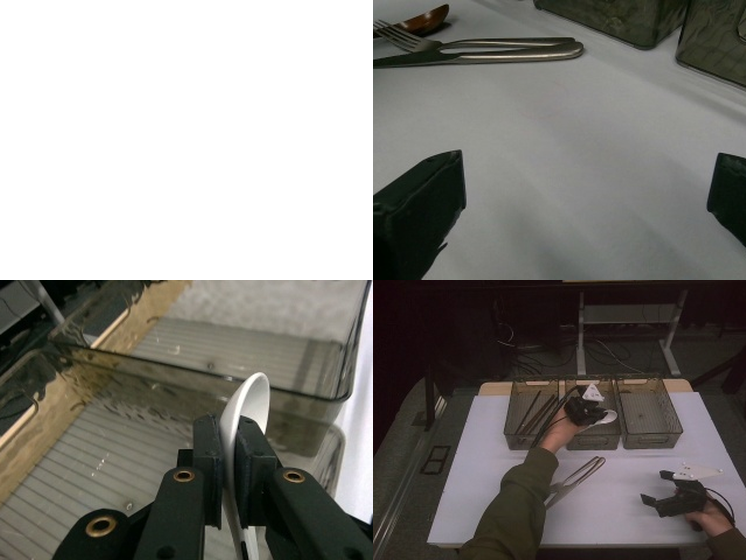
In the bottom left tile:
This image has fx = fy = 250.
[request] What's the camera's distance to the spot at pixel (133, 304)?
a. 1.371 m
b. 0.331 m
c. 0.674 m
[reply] b.
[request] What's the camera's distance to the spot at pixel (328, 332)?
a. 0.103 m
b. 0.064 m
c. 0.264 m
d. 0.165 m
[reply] c.
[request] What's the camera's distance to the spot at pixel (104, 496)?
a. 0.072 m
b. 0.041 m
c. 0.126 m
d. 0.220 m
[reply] d.
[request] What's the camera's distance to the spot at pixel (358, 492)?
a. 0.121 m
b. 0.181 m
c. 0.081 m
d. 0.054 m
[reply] b.
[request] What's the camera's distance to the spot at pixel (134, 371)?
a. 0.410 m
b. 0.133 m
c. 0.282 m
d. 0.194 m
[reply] d.
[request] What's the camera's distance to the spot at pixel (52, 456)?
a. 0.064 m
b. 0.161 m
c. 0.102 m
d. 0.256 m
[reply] d.
